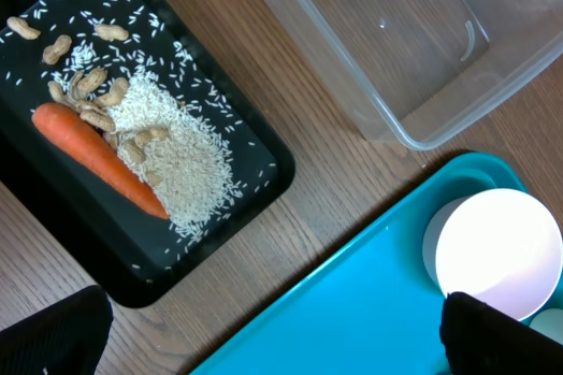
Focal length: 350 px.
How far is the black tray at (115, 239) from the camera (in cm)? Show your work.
True size ~ 19.5 cm
Edges: (9, 187), (190, 34)
Size in the image = sqrt((190 - 9)**2 + (187 - 34)**2) = 237 px
Distance = focal length * true size / size in the image = 350 * 19.5 / 237 = 28.8 cm
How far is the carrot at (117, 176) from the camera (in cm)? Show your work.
True size ~ 13.1 cm
Edges: (40, 106), (161, 217)
Size in the image = sqrt((161 - 40)**2 + (217 - 106)**2) = 164 px
Distance = focal length * true size / size in the image = 350 * 13.1 / 164 = 28.0 cm
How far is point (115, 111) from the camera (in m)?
0.298
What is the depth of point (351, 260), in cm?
33.3
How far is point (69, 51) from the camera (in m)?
0.298
